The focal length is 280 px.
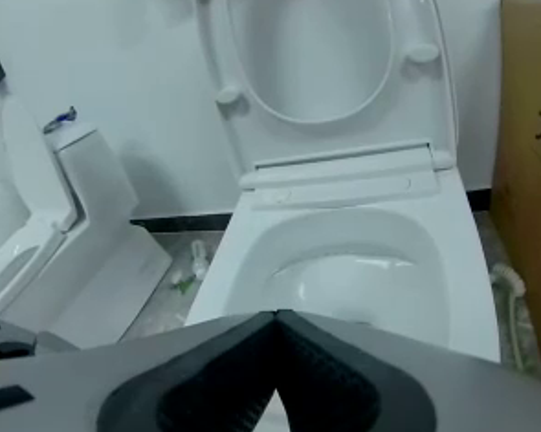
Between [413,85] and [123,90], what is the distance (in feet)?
3.04

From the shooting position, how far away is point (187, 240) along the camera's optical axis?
1239 millimetres

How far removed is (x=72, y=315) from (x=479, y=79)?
1366mm

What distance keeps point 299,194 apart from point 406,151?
7.44 inches

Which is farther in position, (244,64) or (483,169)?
(483,169)

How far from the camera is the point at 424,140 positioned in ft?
1.28

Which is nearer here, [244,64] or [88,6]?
[244,64]

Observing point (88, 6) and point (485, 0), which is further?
point (88, 6)

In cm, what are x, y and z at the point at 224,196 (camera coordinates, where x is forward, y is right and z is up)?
(107.5, -18.0, 7.4)

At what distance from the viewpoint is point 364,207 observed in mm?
411

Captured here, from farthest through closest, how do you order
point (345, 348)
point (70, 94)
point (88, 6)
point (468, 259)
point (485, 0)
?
point (70, 94) > point (88, 6) > point (485, 0) > point (468, 259) > point (345, 348)

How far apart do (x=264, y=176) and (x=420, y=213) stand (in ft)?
0.87

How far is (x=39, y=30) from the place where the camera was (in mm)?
752

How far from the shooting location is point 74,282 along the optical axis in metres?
0.76

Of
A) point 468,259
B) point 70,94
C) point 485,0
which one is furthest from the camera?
point 70,94

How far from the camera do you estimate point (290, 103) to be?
0.45m

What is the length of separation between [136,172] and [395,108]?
107.2cm

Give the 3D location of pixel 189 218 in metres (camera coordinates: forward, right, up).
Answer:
(1.227, -0.363, -0.017)

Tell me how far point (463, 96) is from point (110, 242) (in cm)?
116.6

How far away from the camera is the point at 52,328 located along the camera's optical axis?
0.71m

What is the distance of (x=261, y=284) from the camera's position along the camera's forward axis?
44.6 centimetres

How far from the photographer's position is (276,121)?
44.0 centimetres

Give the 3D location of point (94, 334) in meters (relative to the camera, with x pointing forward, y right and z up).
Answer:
(0.837, -0.593, -0.416)
